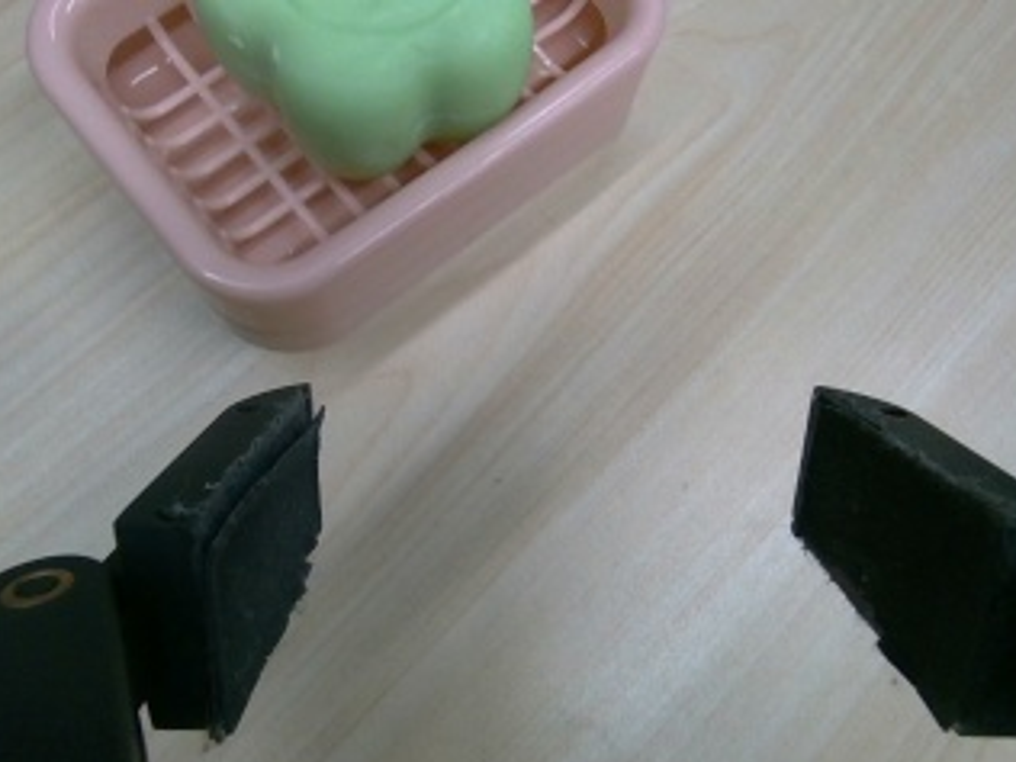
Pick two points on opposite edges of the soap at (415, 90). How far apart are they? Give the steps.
Real size: about 5.3 cm
Edges: (252, 90), (522, 90)
Size in pixels = 522 - 252 = 270 px
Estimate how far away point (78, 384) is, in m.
0.157
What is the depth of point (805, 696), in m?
0.163
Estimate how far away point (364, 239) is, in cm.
13.6
